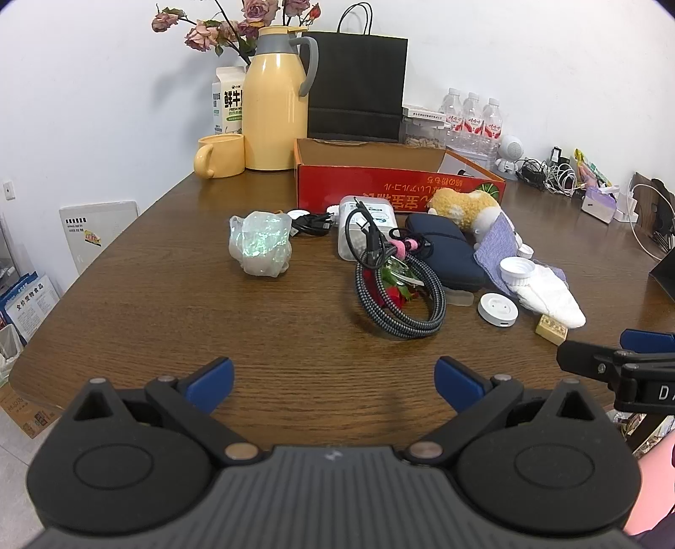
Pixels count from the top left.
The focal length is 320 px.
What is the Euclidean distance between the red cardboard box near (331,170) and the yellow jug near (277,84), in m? 0.286 metres.
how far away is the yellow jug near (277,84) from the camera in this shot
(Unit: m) 0.518 metres.
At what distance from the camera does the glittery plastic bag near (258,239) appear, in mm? 271 millimetres.
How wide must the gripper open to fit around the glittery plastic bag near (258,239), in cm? 5.6 centimetres.
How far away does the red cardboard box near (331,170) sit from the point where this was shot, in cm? 39.6 centimetres.
